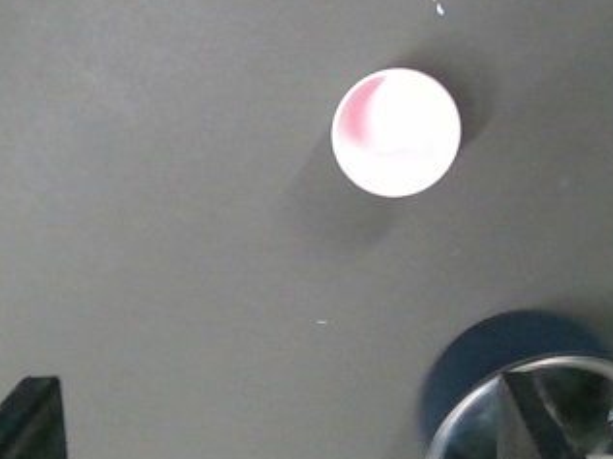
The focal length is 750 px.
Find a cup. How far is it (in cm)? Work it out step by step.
Position in the image: (395, 132)
Edges: (331, 132), (461, 132)
Size in pixels = 461 − 331 = 130 px
Real size ≈ 8.5 cm
Depth = focal length × real size ÷ size in pixels = 750 × 8.5 ÷ 130 = 49.0 cm
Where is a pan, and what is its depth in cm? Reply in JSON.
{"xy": [598, 397], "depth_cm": 47.5}
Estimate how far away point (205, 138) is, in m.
0.53
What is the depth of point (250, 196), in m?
0.53
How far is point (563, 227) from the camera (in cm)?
54.5
